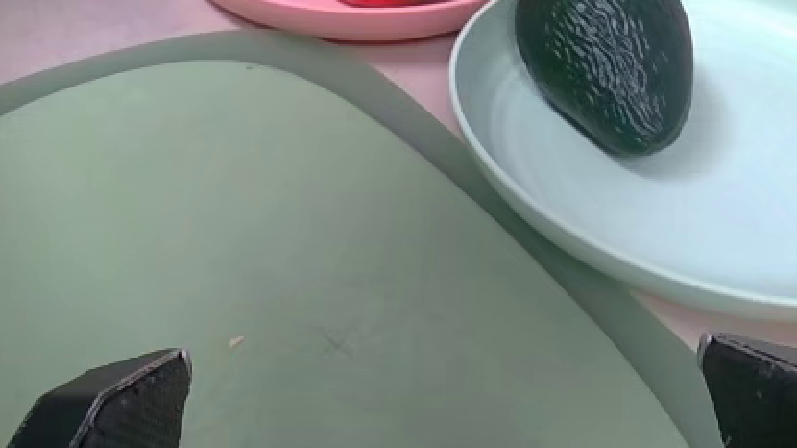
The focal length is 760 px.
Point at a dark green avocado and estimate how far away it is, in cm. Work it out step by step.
Location: (603, 33)
Edges: (536, 84), (683, 10)
Size in the image = sqrt((683 - 536)^2 + (84 - 10)^2) = 165 px
Physical size: about 5.6 cm
Depth = focal length * physical size / size in the image = 760 * 5.6 / 165 = 25.8 cm
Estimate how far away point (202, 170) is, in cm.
26.1
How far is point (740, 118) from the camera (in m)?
0.28
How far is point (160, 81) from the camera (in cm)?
29.1
